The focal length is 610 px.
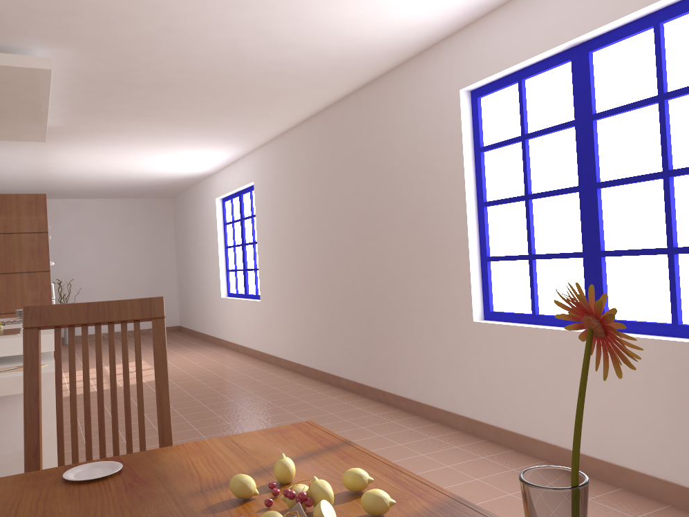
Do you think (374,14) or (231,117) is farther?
(231,117)

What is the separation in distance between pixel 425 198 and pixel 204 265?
6114mm

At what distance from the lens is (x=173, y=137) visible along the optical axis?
248 inches

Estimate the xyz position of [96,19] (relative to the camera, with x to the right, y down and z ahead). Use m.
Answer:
(-1.33, -1.28, 3.28)

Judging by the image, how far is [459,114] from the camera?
12.4 ft

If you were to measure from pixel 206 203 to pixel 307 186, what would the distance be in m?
3.80

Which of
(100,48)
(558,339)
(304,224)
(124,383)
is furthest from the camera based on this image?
(304,224)

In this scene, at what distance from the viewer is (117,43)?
3639 mm

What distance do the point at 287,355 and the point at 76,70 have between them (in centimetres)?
362

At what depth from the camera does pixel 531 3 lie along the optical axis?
3.22 meters

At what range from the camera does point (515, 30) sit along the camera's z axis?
3335mm

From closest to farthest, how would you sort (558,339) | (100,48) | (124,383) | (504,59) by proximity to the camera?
(124,383) < (558,339) < (504,59) < (100,48)

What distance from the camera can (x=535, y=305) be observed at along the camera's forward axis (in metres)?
3.43

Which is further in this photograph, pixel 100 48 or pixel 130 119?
pixel 130 119

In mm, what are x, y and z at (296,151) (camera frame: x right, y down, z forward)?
(-484, -1069, 6135)

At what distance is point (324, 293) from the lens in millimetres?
5699

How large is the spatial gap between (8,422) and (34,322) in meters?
2.41

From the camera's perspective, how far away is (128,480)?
1145mm

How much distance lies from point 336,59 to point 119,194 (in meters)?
7.44

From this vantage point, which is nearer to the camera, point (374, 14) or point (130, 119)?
point (374, 14)

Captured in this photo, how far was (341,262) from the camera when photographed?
17.6ft

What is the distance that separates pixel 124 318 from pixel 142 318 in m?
0.04

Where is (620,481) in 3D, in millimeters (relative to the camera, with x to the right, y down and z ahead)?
(1285, 1038, 2858)
